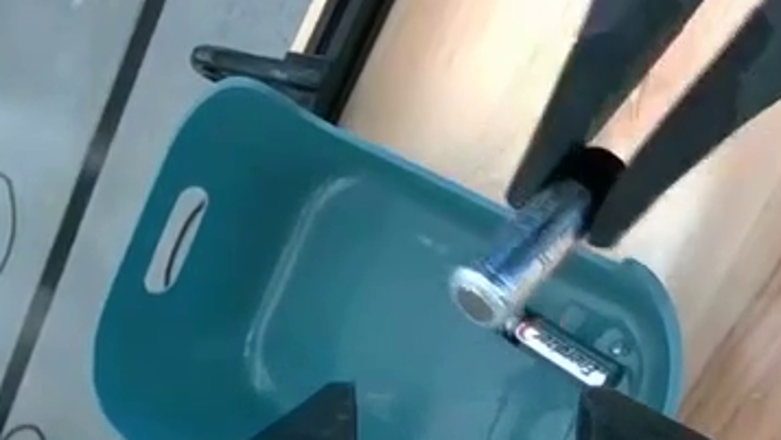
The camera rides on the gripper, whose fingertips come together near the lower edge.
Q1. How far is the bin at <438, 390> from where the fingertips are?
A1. Around 18.6 centimetres.

